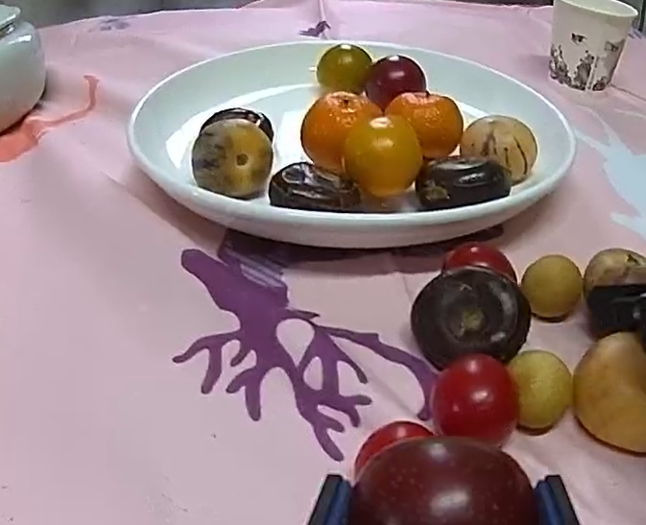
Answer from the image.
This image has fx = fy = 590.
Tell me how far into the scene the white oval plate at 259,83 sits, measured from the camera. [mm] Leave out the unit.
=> 402
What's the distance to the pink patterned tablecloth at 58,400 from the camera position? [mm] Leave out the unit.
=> 203
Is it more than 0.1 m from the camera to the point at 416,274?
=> yes
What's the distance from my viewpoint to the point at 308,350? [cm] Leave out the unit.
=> 21.2
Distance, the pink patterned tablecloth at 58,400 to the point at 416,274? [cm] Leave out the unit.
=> 15.9
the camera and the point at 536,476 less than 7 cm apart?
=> no
